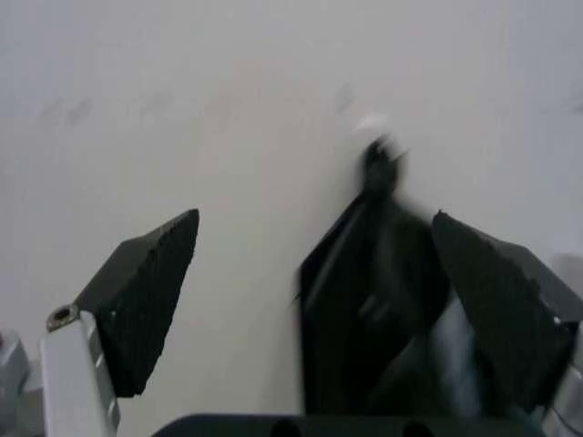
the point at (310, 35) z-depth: 423 mm
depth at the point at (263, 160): 430 mm
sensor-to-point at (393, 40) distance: 440 mm
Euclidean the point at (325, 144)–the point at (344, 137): 31 mm
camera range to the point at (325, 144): 441 mm
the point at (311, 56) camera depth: 426 mm
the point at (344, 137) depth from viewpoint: 445 mm
